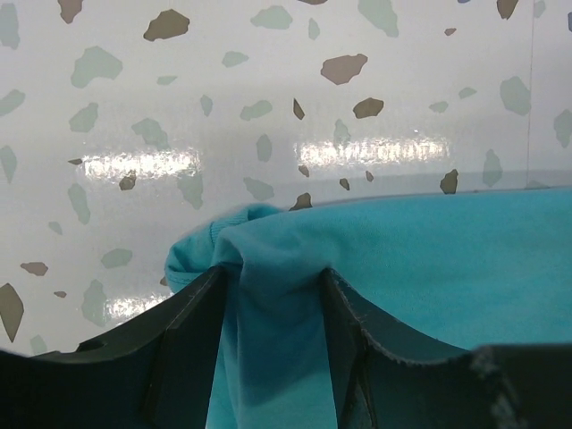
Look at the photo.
Please compare pixel (349, 75) and pixel (197, 325) and say which is nearer to the camera.
(a) pixel (197, 325) (b) pixel (349, 75)
(a)
